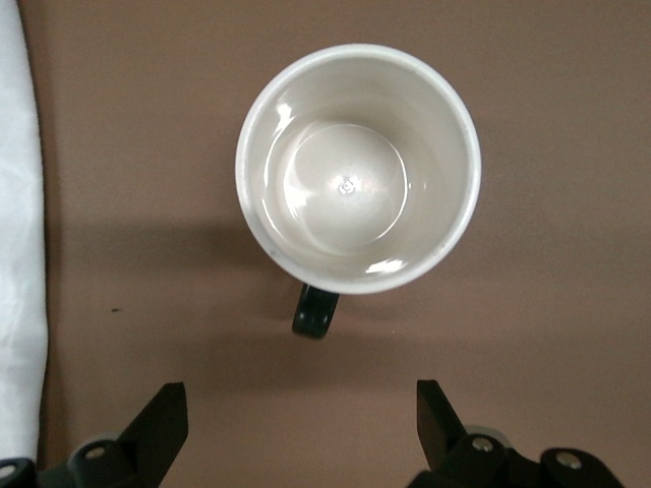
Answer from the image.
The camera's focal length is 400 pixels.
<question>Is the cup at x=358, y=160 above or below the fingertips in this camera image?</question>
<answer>above</answer>
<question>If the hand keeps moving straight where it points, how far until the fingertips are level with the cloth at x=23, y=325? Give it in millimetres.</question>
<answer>71 mm</answer>
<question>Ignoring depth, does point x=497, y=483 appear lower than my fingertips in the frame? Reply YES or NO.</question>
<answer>YES</answer>
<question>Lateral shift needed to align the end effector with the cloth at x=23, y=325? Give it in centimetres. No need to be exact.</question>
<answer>17 cm to the left</answer>
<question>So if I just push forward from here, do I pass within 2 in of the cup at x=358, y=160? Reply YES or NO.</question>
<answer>NO</answer>
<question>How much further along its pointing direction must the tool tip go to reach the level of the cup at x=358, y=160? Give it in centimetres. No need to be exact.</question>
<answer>8 cm</answer>
